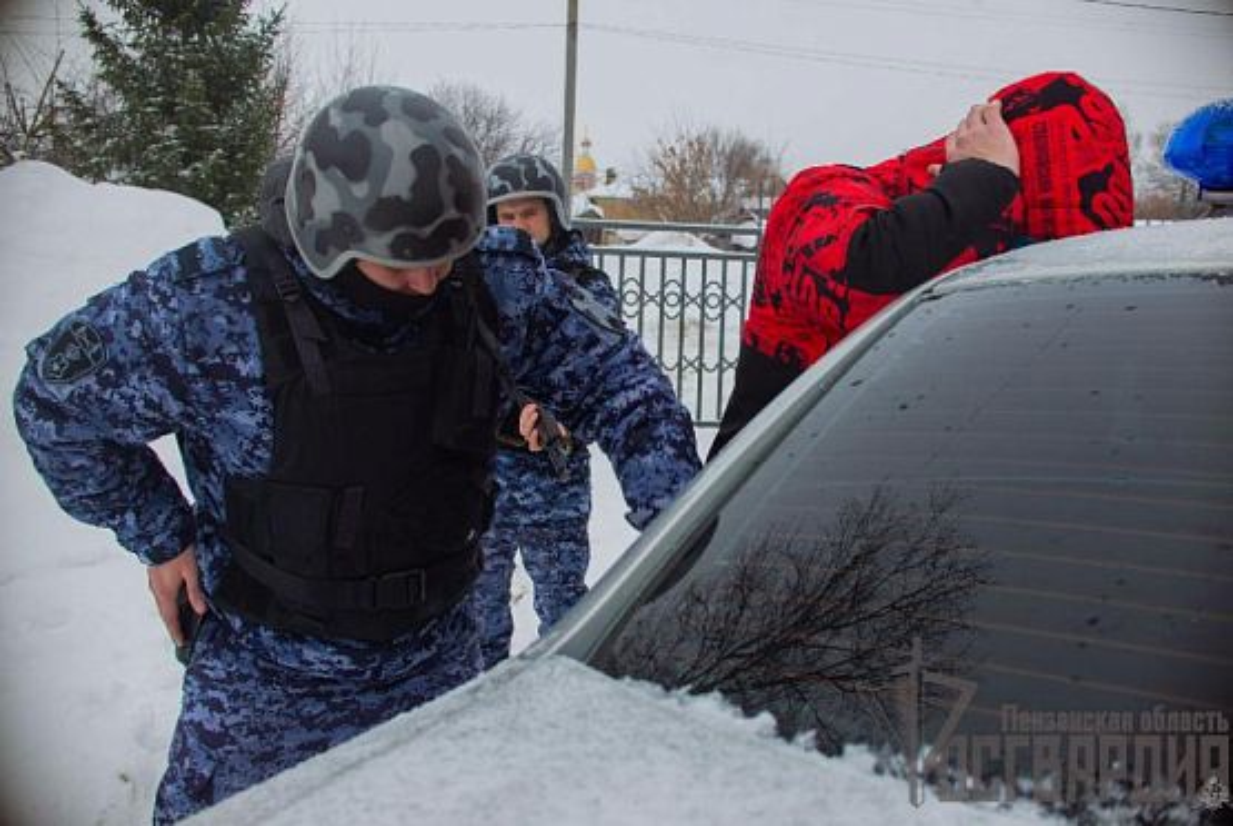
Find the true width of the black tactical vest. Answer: ~0.36 metres
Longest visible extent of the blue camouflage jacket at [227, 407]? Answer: ~0.89 metres
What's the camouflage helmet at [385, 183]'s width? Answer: ~0.24 metres
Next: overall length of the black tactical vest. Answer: ~0.53 metres
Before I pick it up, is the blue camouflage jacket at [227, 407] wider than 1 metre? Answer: No
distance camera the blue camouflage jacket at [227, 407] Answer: ~1.83 metres
